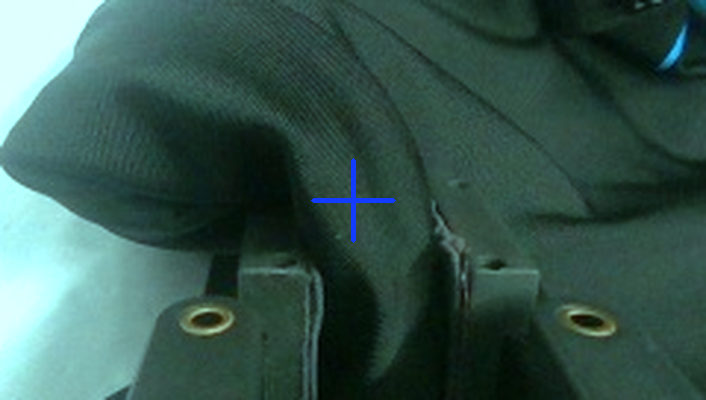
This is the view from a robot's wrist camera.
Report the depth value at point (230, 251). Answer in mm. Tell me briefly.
The range from the camera to point (230, 251) is 100 mm.
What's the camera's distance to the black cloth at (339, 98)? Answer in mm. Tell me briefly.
In camera coordinates, the black cloth at (339, 98) has a depth of 93 mm.
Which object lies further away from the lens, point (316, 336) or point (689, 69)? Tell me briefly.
Looking at point (316, 336) and point (689, 69), the one further back is point (689, 69).
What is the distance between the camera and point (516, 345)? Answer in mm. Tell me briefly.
The z-distance from the camera to point (516, 345) is 77 mm.
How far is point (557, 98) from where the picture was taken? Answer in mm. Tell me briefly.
The distance from the camera to point (557, 98) is 185 mm.
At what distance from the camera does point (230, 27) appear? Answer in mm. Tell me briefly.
The distance from the camera to point (230, 27) is 93 mm.
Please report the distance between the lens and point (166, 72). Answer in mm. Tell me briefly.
Seen from the camera, point (166, 72) lies at a depth of 90 mm.
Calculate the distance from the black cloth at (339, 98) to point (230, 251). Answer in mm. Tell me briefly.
From the black cloth at (339, 98) to point (230, 251) it is 30 mm.
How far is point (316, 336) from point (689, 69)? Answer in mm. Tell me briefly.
In the real scene, point (316, 336) and point (689, 69) are separated by 178 mm, point to point.
